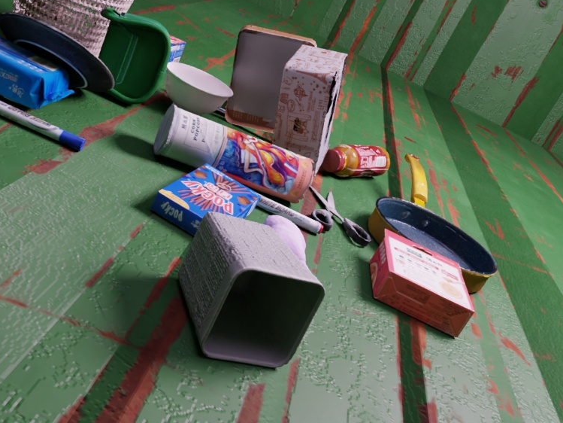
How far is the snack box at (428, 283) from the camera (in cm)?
87.1
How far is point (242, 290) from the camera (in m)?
0.578
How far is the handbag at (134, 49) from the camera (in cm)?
104.7
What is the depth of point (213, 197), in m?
0.815
